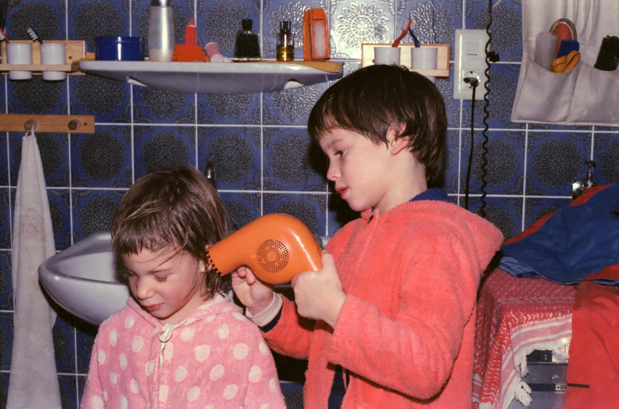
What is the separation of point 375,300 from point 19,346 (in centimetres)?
149

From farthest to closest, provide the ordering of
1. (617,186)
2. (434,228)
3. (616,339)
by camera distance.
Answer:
1. (617,186)
2. (616,339)
3. (434,228)

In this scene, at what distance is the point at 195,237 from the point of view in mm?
1266

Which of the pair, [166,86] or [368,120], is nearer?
[368,120]

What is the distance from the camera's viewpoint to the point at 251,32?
1.96 m

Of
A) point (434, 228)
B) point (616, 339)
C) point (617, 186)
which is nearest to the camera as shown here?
point (434, 228)

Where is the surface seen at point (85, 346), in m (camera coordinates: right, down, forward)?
(-0.79, 0.50, 2.26)

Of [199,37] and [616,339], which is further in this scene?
[199,37]

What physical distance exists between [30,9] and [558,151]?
1.76 metres

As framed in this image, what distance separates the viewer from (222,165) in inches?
83.4

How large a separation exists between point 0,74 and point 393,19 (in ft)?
4.26

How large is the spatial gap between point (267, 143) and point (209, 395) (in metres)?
1.02

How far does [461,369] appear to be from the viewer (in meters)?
1.12

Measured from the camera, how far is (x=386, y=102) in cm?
114

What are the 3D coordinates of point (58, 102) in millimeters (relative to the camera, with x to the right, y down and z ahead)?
(-828, -338, 2119)

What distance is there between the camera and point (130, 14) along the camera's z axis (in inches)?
80.4

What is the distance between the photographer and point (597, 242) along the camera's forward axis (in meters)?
1.70

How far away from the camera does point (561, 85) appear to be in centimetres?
204

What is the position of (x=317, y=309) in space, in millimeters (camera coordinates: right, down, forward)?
(12, 163, 989)

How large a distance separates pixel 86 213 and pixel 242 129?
1.99 ft

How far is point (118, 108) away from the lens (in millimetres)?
2107

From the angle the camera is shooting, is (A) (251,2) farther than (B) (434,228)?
Yes

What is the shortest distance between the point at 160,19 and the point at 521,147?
1.20 meters
